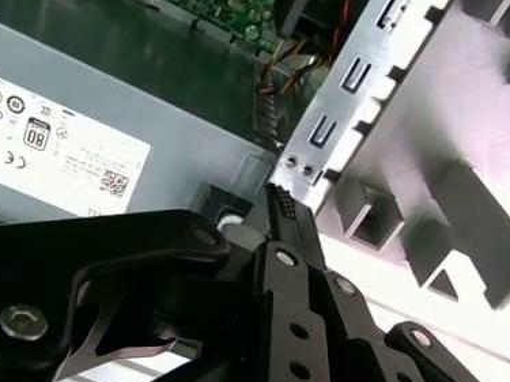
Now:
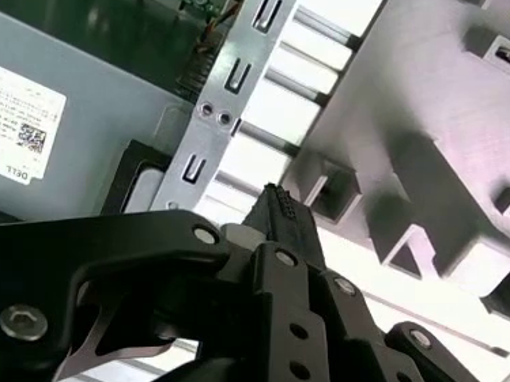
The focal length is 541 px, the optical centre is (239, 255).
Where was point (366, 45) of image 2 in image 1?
[410, 77]
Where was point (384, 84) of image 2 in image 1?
[426, 114]
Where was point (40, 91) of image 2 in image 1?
[125, 141]
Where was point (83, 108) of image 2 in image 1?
[166, 156]
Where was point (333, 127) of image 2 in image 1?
[374, 154]
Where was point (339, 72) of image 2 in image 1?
[382, 102]
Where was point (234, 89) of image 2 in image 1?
[319, 143]
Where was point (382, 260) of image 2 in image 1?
[422, 283]
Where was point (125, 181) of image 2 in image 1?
hidden
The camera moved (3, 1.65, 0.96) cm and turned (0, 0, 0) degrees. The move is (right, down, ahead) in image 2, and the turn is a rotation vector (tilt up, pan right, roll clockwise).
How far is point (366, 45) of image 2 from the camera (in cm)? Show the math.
In image 1: (410, 77)
Lens distortion: small
Corrected for the turn = (410, 77) rotated by (0, 0, 0) degrees = (410, 77)
Shift in x = 410 - 366 = 44 px
Pixels from centre = 410 - 239 = 171 px
Depth = (focal length * move right - pixels from centre * move ahead) / shift = (541 * 3 - 171 * 0.96) / 44 = (1623 - 164.16) / 44 = 1458.84 / 44 = 33.2 cm
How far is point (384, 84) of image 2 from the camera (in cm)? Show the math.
In image 1: (426, 114)
Lens distortion: small
Corrected for the turn = (426, 114) rotated by (0, 0, 0) degrees = (426, 114)
Shift in x = 426 - 384 = 42 px
Pixels from centre = 426 - 239 = 187 px
Depth = (focal length * move right - pixels from centre * move ahead) / shift = (541 * 3 - 187 * 0.96) / 42 = (1623 - 179.52) / 42 = 1443.48 / 42 = 34.4 cm
